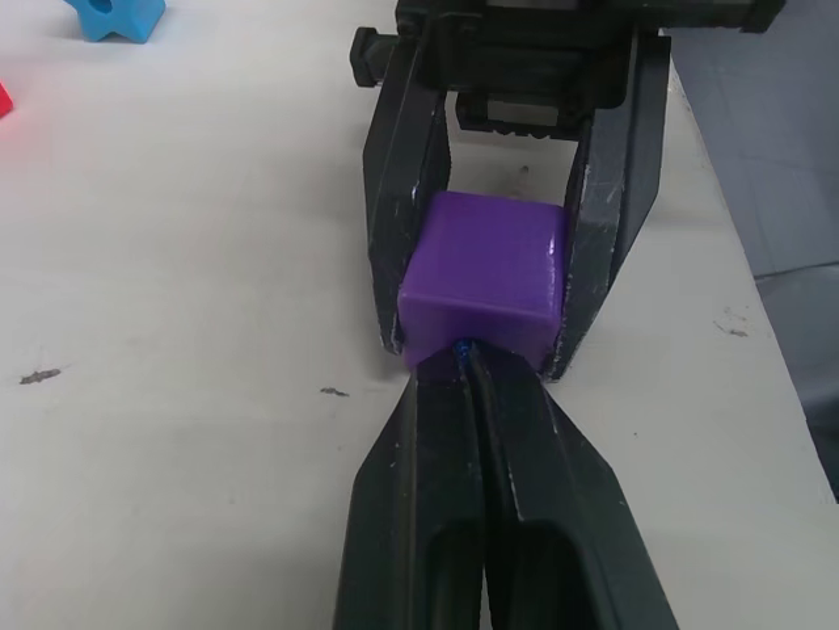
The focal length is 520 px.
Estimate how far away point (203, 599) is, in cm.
9.2
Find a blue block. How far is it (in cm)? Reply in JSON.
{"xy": [129, 19], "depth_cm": 18.2}
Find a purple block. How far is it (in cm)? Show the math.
Position in the image: (485, 278)
Edges: (404, 279), (563, 280)
Size in the image = sqrt((563 - 404)^2 + (280 - 279)^2) = 159 px
Physical size ≈ 2.9 cm
Distance from the camera = focal length * physical size / size in the image = 520 * 2.9 / 159 = 9.5 cm
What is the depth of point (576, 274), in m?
0.10
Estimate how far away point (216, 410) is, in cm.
11.2
